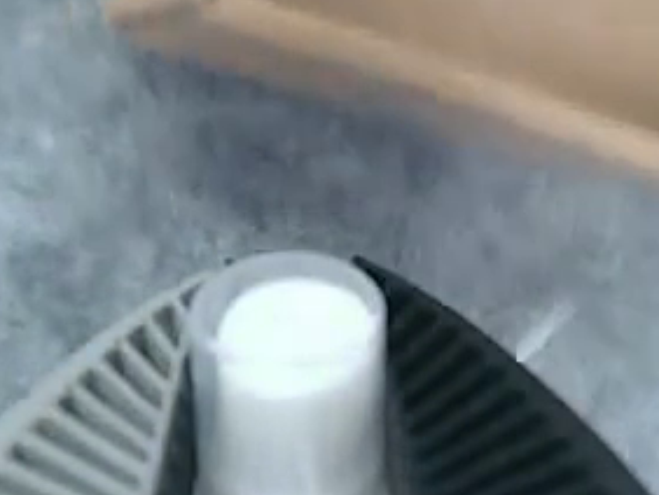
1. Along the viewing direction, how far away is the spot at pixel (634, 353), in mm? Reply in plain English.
The camera depth at the spot at pixel (634, 353) is 239 mm.
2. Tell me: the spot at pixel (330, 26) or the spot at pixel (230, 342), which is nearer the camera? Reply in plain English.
From the camera's viewpoint, the closer of the spot at pixel (330, 26) and the spot at pixel (230, 342) is the spot at pixel (230, 342).
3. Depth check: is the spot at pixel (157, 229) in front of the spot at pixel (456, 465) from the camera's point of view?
no
